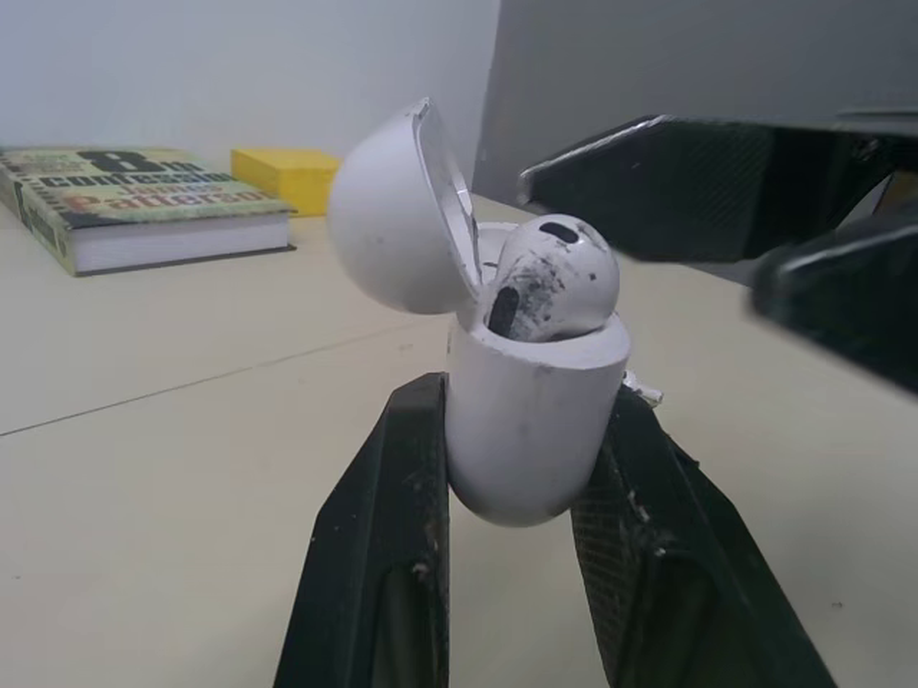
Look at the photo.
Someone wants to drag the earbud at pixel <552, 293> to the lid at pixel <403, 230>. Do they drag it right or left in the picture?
left

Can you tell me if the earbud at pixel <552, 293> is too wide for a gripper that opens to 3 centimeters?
no

